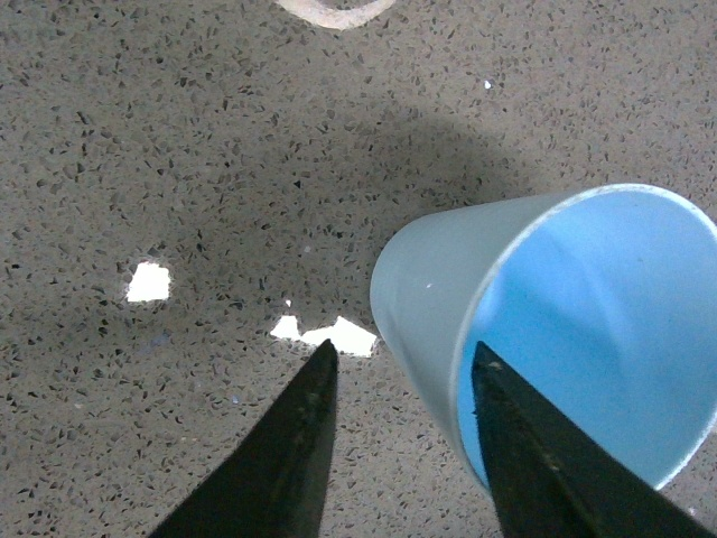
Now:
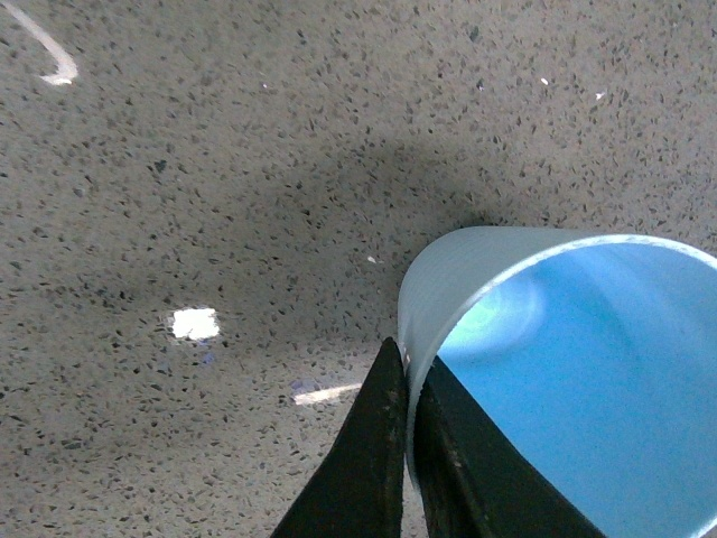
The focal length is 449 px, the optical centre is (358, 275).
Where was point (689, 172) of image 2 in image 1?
out of view
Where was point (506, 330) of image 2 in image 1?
out of view
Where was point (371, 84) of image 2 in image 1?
out of view
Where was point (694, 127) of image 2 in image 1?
out of view
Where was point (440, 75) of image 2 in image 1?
out of view
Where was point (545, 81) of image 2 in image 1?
out of view
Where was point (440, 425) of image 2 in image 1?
on the gripper
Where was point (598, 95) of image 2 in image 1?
out of view
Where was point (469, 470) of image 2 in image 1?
on the gripper
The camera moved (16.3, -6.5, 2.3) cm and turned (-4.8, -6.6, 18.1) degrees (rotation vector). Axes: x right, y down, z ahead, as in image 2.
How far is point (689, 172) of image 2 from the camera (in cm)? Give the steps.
In image 1: out of view, so can't triangulate
Estimated depth ≈ 18.9 cm
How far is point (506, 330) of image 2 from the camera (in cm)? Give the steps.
In image 1: out of view, so can't triangulate
Estimated depth ≈ 17.4 cm
